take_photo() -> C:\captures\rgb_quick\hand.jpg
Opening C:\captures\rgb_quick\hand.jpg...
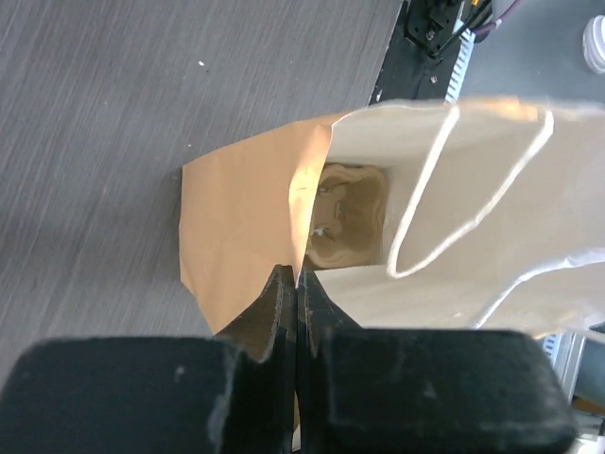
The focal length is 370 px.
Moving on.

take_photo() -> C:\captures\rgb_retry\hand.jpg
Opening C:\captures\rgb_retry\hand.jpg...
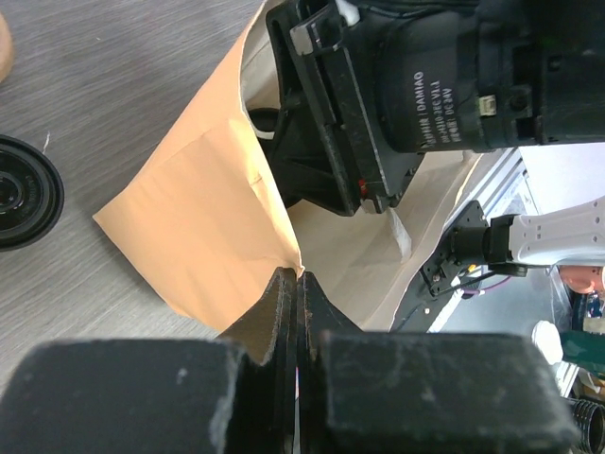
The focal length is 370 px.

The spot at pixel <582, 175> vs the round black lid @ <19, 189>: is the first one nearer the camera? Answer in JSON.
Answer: {"estimate": false}
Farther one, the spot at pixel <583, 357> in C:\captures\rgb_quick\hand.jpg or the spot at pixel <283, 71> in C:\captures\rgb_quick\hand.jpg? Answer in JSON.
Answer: {"estimate": "spot at pixel <583, 357> in C:\\captures\\rgb_quick\\hand.jpg"}
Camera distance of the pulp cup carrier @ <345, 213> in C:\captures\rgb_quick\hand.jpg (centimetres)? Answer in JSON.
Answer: {"estimate_cm": 38.2}
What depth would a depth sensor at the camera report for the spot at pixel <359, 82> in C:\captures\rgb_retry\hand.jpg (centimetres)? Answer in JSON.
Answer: {"estimate_cm": 13.9}
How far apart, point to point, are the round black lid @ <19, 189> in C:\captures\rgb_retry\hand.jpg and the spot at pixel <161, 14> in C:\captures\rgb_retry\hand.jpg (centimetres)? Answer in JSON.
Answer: {"estimate_cm": 22.6}
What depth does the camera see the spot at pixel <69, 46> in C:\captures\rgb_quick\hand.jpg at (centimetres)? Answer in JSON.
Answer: {"estimate_cm": 31.0}
